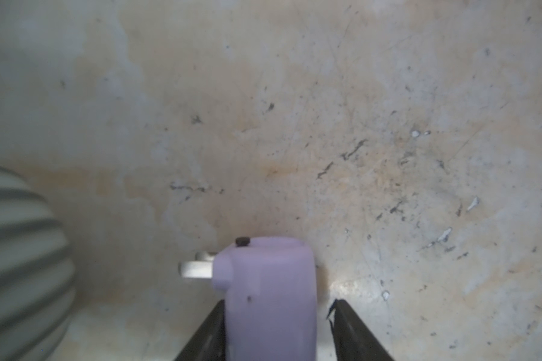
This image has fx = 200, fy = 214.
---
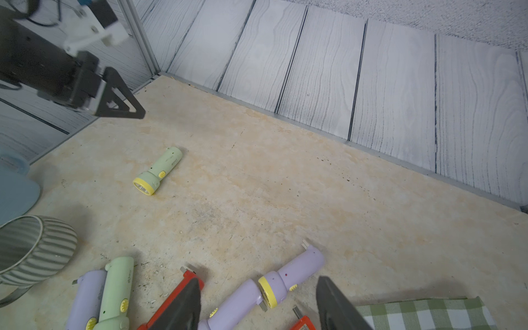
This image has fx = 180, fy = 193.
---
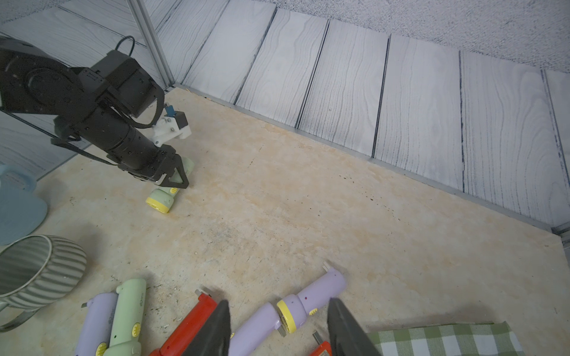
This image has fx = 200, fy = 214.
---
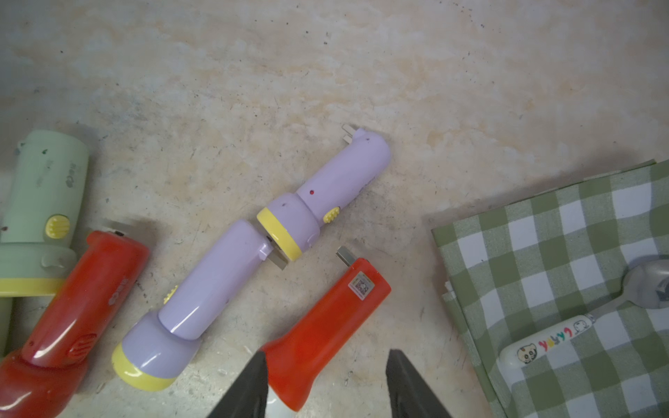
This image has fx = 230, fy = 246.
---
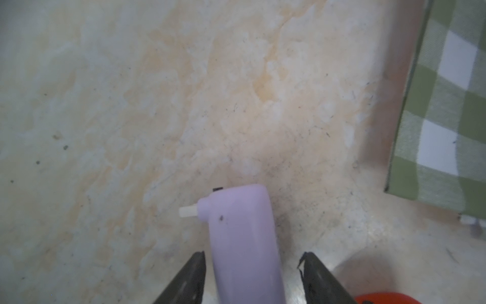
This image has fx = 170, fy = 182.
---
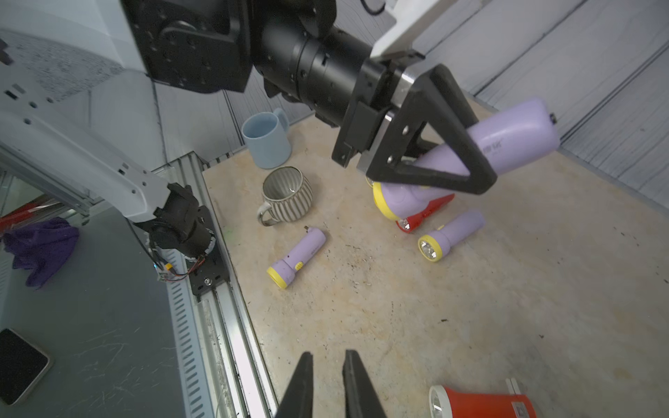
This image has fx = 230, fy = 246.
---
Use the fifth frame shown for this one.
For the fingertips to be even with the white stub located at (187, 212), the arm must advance 23 millimetres.
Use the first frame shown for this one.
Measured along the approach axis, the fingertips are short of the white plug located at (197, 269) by 6 millimetres.
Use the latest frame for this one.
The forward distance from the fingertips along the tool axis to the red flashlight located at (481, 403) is 102 millimetres.
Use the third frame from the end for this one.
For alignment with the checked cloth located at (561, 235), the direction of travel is right.
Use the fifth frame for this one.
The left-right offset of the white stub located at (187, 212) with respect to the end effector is 40 millimetres to the left.
